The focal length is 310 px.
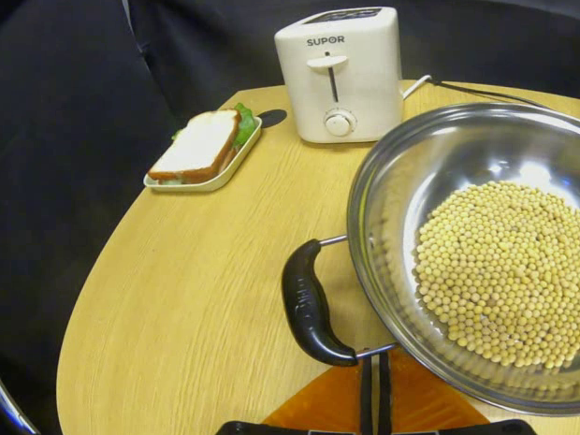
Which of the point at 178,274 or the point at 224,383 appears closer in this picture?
the point at 224,383

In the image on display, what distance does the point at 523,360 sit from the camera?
11.9 centimetres

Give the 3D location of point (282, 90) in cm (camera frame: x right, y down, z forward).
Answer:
(-2.6, -24.9, 48.3)

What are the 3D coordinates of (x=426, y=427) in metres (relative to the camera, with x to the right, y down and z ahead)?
(0.038, 0.080, 0.068)

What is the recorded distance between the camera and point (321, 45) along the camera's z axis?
9.03 inches

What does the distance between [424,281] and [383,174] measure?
8.8 cm

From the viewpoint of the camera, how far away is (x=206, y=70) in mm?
570

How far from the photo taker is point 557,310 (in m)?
0.129

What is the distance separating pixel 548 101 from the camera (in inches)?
11.59

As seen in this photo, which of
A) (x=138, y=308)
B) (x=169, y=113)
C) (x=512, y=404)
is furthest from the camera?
(x=169, y=113)

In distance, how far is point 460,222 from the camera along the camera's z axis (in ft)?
0.652

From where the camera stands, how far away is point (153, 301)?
24.7 centimetres

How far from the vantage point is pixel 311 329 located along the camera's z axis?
129 millimetres

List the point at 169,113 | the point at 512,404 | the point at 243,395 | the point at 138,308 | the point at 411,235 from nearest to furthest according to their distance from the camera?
1. the point at 512,404
2. the point at 243,395
3. the point at 411,235
4. the point at 138,308
5. the point at 169,113

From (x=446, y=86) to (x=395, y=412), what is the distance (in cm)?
47.0

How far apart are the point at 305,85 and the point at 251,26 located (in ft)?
1.212

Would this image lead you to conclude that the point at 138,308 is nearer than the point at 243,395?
No

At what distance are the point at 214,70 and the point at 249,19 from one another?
0.480ft

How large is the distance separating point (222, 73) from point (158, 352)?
1.939 ft

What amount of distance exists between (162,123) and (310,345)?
2.239 feet

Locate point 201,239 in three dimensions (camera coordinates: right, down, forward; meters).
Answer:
(-0.087, 0.022, 0.282)

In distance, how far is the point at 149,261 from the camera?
11.15 inches

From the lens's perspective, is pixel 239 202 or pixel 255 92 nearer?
pixel 239 202
